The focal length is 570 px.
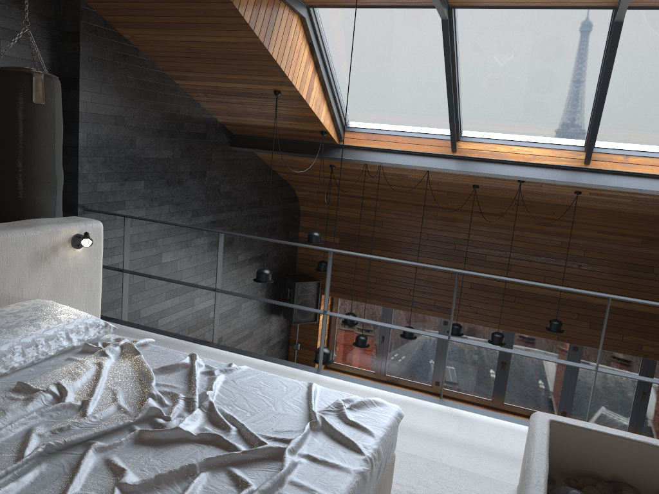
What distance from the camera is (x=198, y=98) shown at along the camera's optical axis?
611 centimetres

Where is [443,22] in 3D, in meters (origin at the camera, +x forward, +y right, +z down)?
(4.76, 0.95, -1.86)

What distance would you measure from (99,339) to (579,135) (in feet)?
15.9

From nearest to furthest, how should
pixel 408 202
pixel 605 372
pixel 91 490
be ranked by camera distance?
1. pixel 91 490
2. pixel 605 372
3. pixel 408 202

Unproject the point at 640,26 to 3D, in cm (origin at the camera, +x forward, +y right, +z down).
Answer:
(448, 244, -173)

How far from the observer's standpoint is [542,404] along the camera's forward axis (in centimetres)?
868

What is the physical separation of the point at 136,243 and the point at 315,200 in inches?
148

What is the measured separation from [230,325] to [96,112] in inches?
141

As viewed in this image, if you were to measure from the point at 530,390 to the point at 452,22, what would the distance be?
5.99m

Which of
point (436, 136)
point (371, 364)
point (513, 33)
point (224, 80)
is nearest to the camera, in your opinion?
point (513, 33)

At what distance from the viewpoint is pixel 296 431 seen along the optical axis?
2.08m

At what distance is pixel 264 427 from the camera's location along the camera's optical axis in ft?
6.87

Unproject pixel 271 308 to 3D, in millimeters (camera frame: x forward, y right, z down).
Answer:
(8778, -886, 963)

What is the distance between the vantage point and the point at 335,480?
1807 millimetres

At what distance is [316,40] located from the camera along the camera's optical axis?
217 inches

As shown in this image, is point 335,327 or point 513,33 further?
point 335,327

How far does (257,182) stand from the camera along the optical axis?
775 centimetres

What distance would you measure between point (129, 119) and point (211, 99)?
3.46 feet

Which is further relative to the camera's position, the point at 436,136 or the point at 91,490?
the point at 436,136

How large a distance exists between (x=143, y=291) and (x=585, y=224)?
214 inches

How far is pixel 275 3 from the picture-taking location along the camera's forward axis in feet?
15.5

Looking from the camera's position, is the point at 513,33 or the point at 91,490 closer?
the point at 91,490

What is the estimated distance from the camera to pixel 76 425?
1970mm
